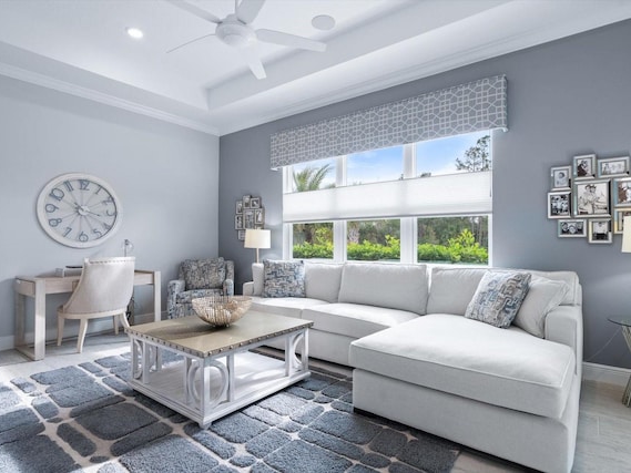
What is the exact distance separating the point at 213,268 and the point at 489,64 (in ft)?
13.1

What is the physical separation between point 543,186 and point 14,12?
4.78 m

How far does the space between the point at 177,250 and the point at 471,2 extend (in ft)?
14.6

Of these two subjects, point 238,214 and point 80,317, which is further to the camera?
point 238,214

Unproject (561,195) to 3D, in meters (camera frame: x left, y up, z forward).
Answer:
(-2.00, 0.33, 2.78)

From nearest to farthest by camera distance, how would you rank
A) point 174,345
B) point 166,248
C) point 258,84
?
point 174,345 < point 258,84 < point 166,248

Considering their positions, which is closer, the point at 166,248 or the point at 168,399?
the point at 168,399

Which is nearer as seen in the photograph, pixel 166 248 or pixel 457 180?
pixel 457 180

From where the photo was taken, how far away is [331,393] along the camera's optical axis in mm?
2449

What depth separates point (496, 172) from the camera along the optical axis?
314cm

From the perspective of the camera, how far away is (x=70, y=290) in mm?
3559

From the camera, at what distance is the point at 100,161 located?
431 cm

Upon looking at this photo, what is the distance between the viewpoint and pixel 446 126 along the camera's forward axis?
332 cm

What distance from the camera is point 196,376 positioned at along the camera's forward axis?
2568 mm

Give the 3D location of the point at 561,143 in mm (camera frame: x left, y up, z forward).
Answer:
(-2013, 761, 2801)

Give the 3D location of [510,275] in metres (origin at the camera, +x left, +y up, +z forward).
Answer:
(-1.41, -0.28, 2.49)

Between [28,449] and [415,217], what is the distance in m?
3.37

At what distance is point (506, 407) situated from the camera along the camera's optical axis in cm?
161

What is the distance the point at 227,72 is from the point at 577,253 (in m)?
4.03

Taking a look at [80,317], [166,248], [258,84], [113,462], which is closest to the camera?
[113,462]

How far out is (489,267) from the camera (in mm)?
3068

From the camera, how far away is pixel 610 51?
8.54 ft

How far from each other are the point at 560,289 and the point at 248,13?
272 cm
